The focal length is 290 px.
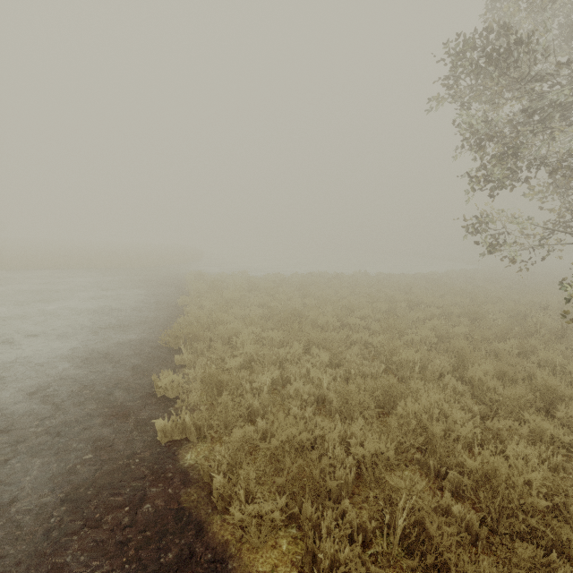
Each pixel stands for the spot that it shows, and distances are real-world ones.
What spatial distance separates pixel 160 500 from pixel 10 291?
14.9 metres

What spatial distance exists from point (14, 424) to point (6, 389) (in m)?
1.41

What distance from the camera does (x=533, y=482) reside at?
2846 millimetres

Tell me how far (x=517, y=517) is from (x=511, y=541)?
0.85 ft

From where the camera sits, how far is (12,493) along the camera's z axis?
10.3ft

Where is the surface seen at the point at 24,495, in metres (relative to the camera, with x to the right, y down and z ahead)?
(-2.87, 2.29, 3.13)

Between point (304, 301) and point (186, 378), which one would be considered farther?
point (304, 301)

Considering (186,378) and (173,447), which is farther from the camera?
(186,378)

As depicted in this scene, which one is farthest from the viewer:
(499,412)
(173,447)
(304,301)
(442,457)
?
(304,301)

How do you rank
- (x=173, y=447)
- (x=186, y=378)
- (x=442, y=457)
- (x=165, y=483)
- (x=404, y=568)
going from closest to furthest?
1. (x=404, y=568)
2. (x=165, y=483)
3. (x=442, y=457)
4. (x=173, y=447)
5. (x=186, y=378)

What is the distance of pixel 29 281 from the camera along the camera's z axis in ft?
49.9

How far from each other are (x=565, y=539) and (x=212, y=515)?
129 inches

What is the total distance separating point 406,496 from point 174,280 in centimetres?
1678

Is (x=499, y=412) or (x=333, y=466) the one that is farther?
(x=499, y=412)

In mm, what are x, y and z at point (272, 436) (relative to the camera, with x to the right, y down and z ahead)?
(-186, 2005, 3830)

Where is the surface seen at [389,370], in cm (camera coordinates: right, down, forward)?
(235, 190, 652)

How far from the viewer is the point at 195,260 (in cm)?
3014

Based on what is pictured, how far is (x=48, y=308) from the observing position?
10.5 m

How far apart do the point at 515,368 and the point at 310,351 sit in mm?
4323

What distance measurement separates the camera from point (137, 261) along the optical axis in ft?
75.2

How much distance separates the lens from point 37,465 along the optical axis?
3541mm
